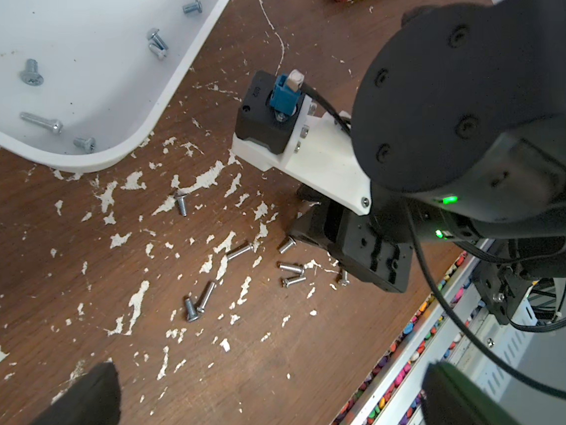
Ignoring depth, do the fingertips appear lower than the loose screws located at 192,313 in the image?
Yes.
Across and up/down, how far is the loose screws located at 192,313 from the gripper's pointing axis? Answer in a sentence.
To center the loose screws located at 192,313 on the tool axis, the gripper moves 0.056 m to the left and 0.098 m down.
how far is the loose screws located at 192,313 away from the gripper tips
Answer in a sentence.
The gap between the jaw tips and the loose screws located at 192,313 is about 0.163 m.
